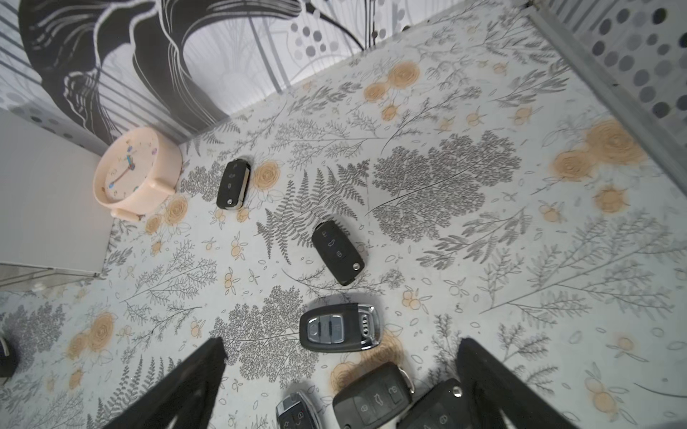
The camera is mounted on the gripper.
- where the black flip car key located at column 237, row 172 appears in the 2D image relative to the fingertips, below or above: Above.
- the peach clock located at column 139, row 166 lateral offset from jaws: Left: 30.1 cm.
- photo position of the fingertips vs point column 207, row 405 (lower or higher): Higher.
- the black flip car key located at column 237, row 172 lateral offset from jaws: Left: 13.7 cm.
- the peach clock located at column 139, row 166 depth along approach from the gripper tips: 28.5 cm.
